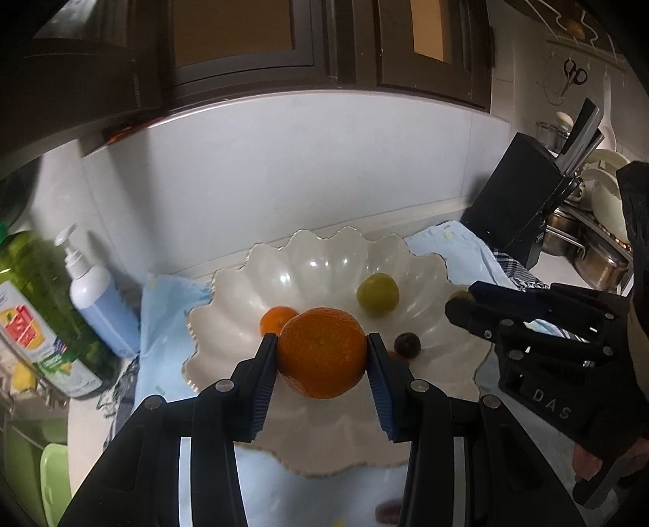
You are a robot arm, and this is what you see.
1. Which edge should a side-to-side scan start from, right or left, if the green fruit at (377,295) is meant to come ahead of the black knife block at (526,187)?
left
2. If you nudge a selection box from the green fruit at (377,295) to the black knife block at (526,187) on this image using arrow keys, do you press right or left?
right
